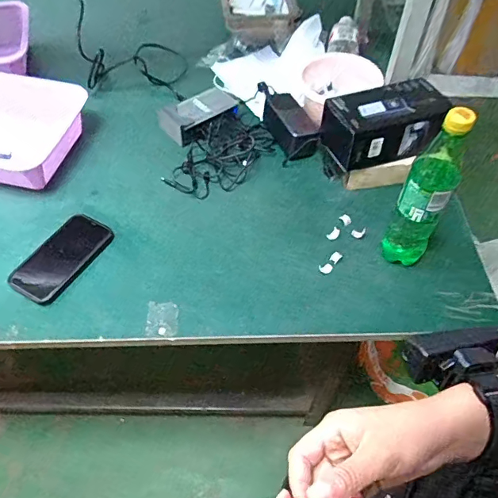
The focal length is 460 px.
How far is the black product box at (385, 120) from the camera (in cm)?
74.6
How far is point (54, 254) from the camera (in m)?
0.688
